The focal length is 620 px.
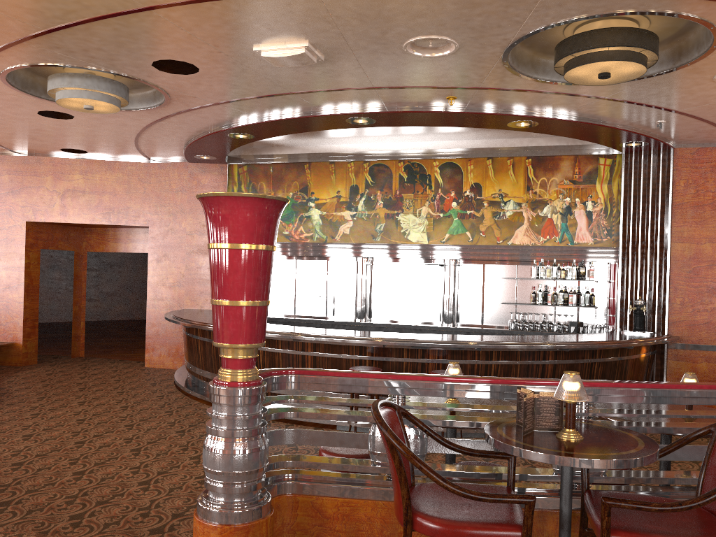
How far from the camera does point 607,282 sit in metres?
9.05

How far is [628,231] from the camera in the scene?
8.67 metres

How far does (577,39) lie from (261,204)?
3571 millimetres

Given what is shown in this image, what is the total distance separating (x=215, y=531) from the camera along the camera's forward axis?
2.44m

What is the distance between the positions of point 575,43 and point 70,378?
8352 mm

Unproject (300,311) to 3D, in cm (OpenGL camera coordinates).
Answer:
(-98, -58, -1049)

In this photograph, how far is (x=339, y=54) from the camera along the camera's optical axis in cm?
534

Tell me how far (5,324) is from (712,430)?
1089 centimetres

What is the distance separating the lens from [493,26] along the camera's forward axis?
464 centimetres

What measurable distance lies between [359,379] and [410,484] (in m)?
0.51

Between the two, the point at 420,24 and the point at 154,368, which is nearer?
the point at 420,24

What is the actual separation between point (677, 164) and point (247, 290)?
25.3 ft

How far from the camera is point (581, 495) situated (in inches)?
103

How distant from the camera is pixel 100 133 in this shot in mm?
8798

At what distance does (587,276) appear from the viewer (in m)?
9.14

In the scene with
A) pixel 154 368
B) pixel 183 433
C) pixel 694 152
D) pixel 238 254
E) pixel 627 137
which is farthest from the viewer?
pixel 154 368

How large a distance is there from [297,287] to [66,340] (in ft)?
23.9

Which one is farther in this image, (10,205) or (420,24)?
(10,205)

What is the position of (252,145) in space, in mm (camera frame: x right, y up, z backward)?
(-1740, 2183, -10252)

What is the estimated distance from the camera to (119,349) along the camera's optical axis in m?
13.3

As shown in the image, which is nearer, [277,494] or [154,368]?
[277,494]

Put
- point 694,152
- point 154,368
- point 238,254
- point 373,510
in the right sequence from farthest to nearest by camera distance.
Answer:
point 154,368 → point 694,152 → point 373,510 → point 238,254

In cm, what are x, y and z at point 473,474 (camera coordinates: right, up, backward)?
(51, -88, -276)
